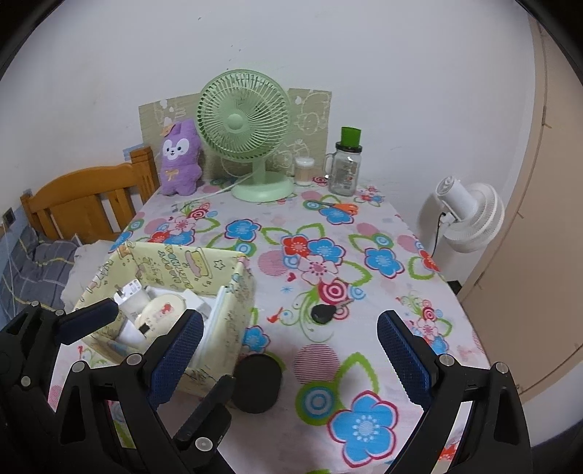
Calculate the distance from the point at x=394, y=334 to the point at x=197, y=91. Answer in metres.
0.717 m
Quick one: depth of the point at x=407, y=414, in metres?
0.189 m
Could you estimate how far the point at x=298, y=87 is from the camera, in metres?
0.518 m
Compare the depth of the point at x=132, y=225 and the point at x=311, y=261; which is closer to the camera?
the point at x=311, y=261
